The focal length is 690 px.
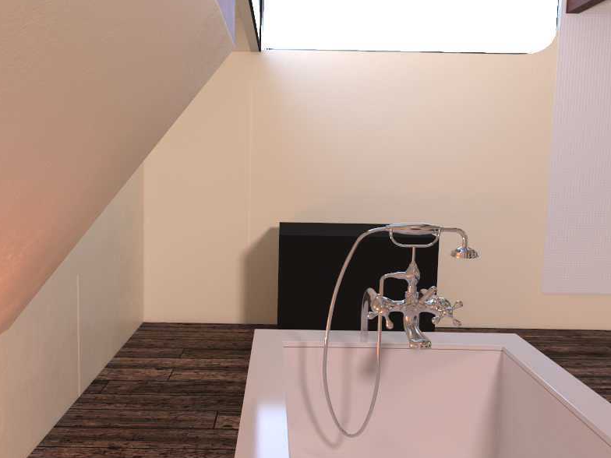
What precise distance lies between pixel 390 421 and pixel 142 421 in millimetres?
1496

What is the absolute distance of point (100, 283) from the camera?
12.1ft

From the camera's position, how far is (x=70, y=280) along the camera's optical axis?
124 inches

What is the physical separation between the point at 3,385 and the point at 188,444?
0.81m

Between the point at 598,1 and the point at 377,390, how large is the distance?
143 inches

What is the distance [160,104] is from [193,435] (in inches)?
62.1

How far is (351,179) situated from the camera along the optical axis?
15.9 feet

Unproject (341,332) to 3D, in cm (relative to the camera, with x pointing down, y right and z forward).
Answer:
(31, 11, 209)

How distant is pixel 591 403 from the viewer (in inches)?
60.1

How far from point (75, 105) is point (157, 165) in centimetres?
354

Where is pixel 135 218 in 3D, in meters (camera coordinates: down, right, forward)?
(-0.07, -1.13, 4.57)

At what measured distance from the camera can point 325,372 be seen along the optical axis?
1836mm

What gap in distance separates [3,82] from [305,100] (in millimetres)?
3904

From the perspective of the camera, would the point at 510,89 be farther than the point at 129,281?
Yes

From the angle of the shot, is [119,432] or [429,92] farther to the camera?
[429,92]

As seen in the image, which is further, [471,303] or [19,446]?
[471,303]

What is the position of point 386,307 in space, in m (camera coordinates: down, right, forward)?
(0.20, 0.20, 1.75)

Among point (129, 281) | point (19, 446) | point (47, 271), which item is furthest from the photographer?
point (129, 281)

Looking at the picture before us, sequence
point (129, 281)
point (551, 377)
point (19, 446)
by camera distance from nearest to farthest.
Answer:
1. point (551, 377)
2. point (19, 446)
3. point (129, 281)

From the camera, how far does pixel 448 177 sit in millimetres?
4855

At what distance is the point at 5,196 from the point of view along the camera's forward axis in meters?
1.32

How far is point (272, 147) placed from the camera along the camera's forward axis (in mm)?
4793

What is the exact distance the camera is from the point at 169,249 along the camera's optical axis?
15.9 feet
